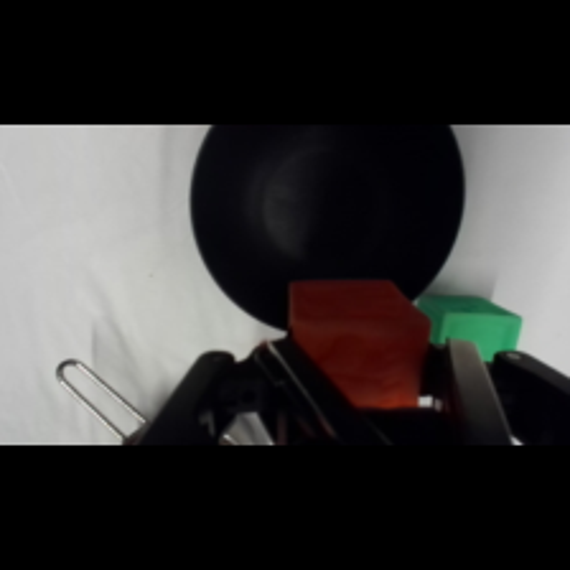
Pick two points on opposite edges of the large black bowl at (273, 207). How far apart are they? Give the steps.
Real size ≈ 17.1 cm
Edge pixels: (194, 226), (459, 226)
Size in pixels = 459 − 194 = 265 px
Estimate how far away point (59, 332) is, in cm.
29.1
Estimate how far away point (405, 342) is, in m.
0.12
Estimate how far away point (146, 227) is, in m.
0.27
